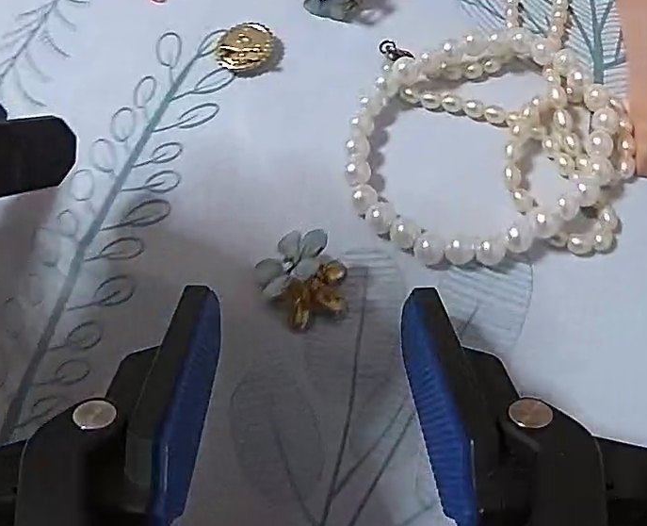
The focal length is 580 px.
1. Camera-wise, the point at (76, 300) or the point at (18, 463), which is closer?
point at (18, 463)
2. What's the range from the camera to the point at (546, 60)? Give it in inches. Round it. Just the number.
6
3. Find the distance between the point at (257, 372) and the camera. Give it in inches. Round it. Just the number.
6
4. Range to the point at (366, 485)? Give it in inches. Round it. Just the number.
5
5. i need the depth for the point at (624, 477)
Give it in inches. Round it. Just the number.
3
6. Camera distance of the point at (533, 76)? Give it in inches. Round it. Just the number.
6
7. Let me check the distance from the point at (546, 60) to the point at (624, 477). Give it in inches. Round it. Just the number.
5
